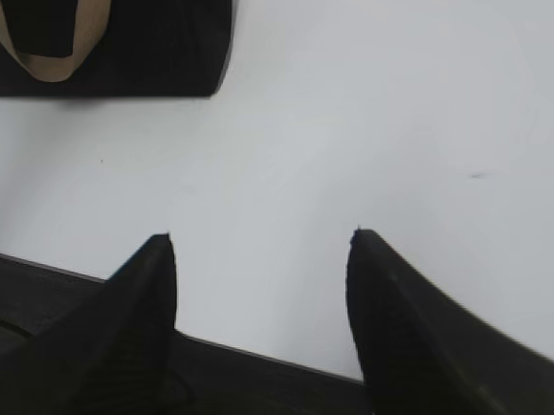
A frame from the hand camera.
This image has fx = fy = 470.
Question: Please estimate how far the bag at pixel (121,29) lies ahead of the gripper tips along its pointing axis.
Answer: 311 millimeters or so.

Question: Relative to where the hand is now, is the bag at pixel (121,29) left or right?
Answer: I'm going with left.

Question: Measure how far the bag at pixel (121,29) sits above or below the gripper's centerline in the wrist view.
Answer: Roughly 20 millimeters up.

